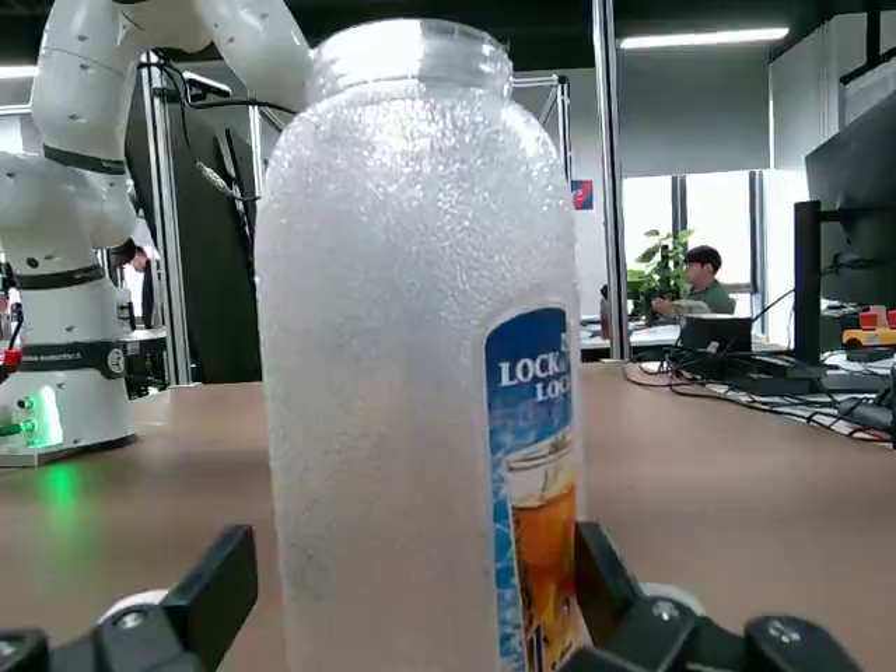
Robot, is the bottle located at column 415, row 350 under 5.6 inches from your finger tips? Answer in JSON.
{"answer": true}

